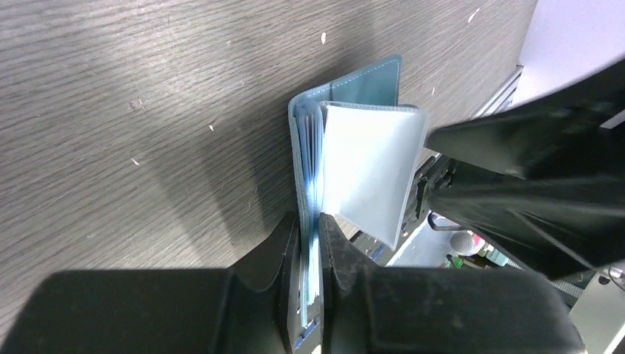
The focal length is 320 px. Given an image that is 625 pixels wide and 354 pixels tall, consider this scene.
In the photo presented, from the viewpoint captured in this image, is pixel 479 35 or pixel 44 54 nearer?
pixel 44 54

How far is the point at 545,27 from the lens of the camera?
1.785 feet

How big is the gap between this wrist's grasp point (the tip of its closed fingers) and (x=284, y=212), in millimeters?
61

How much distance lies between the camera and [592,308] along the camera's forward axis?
0.89 metres

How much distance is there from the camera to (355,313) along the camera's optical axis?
1.71 inches

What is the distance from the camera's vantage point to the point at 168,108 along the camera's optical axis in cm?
12.5

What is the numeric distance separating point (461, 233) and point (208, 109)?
0.70 metres

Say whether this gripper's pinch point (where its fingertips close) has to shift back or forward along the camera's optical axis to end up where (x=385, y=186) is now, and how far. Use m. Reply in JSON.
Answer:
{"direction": "forward", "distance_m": 0.037}

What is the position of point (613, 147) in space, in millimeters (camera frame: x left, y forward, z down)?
(-156, 163, -16)

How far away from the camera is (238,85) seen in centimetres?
14.5

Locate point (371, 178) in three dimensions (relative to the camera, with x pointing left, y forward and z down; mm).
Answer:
(-33, 178, 0)

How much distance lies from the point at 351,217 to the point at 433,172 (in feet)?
0.85

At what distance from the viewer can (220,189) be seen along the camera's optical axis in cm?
16.1

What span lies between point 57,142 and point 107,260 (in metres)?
0.05

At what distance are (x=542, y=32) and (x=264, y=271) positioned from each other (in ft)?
2.25

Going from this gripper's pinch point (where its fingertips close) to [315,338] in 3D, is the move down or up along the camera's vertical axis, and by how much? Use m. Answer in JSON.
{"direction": "down", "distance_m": 0.146}

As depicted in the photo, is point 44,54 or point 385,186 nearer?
point 44,54

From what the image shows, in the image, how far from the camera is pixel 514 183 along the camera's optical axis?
0.15 meters

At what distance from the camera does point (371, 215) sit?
0.19m

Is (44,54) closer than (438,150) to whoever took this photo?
Yes

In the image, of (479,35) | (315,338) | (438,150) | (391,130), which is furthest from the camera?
(479,35)

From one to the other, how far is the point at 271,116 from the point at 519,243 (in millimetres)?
149

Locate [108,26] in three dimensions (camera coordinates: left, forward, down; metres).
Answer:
(0.065, 0.100, -0.048)

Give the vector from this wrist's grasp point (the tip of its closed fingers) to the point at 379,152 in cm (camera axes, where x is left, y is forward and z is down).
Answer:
(-4.0, 2.3, -3.2)

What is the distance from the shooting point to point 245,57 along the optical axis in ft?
0.47

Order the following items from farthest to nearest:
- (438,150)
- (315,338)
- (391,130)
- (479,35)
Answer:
(479,35), (315,338), (438,150), (391,130)

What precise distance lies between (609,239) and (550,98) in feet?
0.25
